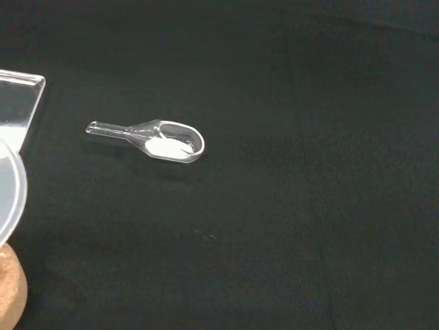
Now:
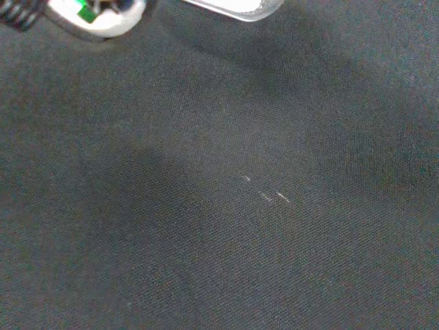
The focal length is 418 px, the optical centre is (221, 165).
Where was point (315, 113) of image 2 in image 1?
[226, 197]
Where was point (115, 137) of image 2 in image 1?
[141, 221]
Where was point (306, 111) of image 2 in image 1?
[222, 197]
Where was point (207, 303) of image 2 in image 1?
[190, 282]
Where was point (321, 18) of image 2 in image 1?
[224, 153]
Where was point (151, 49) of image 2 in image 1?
[150, 181]
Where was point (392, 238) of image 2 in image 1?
[265, 246]
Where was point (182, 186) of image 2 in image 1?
[173, 237]
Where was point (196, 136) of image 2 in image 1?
[175, 215]
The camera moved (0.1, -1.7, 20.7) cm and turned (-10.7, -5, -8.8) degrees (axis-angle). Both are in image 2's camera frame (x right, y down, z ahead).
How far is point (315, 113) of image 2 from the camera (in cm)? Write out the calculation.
Same point in image 1: (226, 197)
Lens distortion: small
Corrected for the turn = (226, 197) rotated by (10.7, 5, 8.8) degrees = (264, 122)
Shift in x = 264 - 315 = -51 px
Pixels from centre = 264 - 221 = 43 px
Depth = (focal length · move right - pixels from centre · move ahead) / shift = (418 · 0.1 - 43 · 20.7) / (-51) = (41.8 - 890.1) / (-51) = -848.3 / (-51) = 16.6 cm
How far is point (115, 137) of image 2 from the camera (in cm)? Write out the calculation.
Same point in image 1: (141, 221)
Lens distortion: small
Corrected for the turn = (141, 221) rotated by (10.7, 5, 8.8) degrees = (177, 133)
Shift in x = 177 - 115 = 62 px
Pixels from centre = 177 - 221 = -44 px
Depth = (focal length · move right - pixels from centre · move ahead) / shift = (418 · 0.1 - (-44) · 20.7) / 62 = (41.8 - (-910.8)) / 62 = 952.6 / 62 = 15.4 cm
